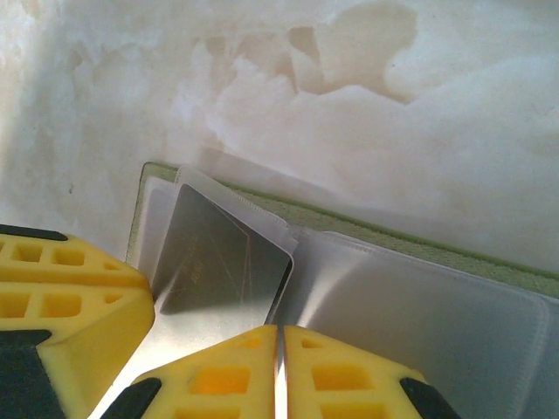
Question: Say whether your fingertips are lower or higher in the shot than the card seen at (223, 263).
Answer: lower

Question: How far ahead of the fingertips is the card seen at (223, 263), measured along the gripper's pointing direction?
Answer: 1.4in

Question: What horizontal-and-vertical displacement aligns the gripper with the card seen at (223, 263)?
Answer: left 0.8in, up 0.1in

